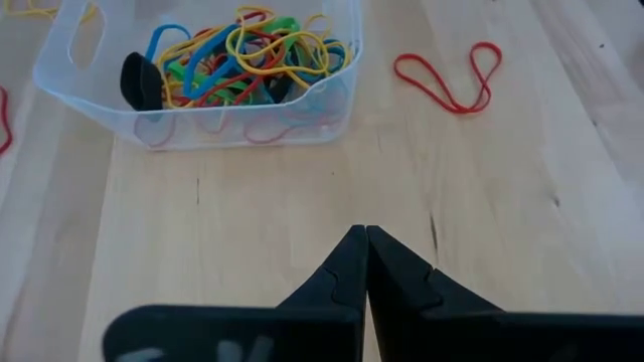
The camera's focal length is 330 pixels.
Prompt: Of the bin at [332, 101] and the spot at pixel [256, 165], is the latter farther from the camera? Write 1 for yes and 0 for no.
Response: 1

